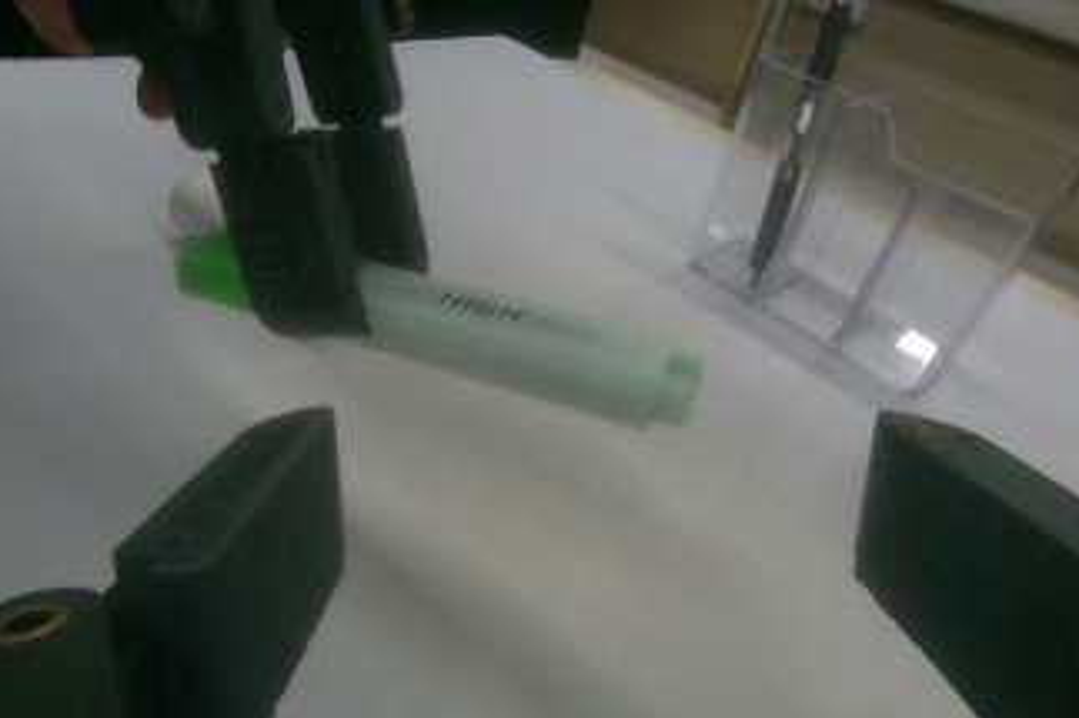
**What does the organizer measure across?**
126 millimeters

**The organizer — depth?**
286 millimeters

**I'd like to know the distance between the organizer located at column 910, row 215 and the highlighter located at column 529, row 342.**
209 millimeters

